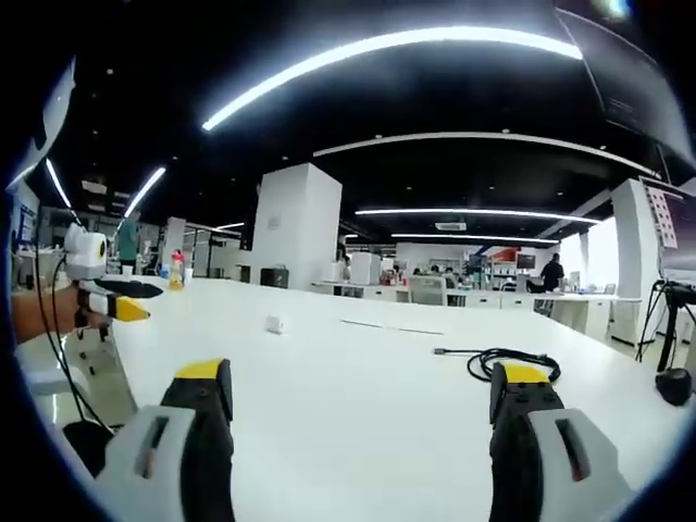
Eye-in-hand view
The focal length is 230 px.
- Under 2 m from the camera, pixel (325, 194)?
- No.
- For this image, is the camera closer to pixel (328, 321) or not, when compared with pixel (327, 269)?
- Yes.
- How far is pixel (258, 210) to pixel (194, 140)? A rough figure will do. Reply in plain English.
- Straight line: 1.7 m.
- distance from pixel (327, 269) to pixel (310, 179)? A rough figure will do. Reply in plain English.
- Straight line: 1.5 m.
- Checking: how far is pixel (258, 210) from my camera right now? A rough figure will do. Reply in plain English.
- 3.7 m from the camera.
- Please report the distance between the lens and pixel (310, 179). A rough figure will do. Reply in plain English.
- 3.4 m, roughly.
